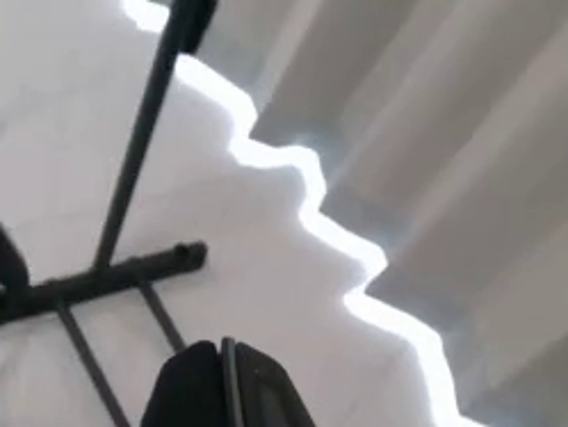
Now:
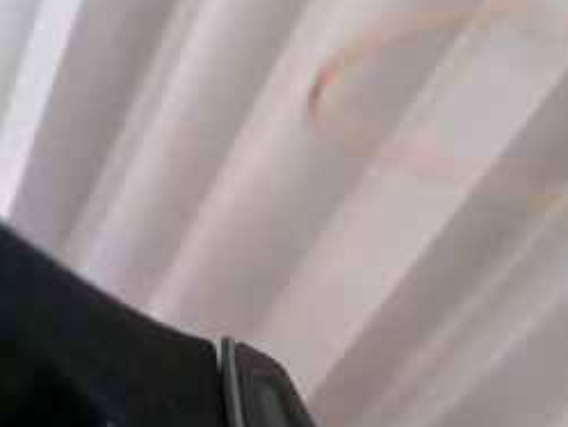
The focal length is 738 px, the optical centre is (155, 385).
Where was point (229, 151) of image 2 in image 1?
[560, 16]
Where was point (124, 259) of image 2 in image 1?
[397, 138]
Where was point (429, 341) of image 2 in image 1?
out of view
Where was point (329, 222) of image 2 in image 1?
out of view
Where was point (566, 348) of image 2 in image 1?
out of view
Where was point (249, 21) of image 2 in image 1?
out of view
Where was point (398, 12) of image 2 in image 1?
out of view
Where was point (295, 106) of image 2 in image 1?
out of view
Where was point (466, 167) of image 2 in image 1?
out of view
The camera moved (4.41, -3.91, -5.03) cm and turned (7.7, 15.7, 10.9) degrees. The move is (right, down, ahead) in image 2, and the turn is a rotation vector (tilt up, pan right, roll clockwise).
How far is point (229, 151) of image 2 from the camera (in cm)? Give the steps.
Same point in image 1: (560, 16)
Lens distortion: too large to triangulate
Depth by eye ≈ 112.1 cm
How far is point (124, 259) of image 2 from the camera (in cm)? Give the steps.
Same point in image 1: (397, 138)
Lens distortion: small
Without the rotation = (397, 138) rotated by (-7.7, -15.7, -10.9) degrees = (145, 232)
Shift in y = 232 - 259 = -27 px
Pixels from centre = 232 - 385 = -153 px
Depth = (focal length · move down - pixels from centre · move ahead) / shift = (738 · (-3.91) - (-153) · (-5.03)) / (-27) = (-2885.58 - 769.59) / (-27) = -3655.17 / (-27) = 135.4 cm
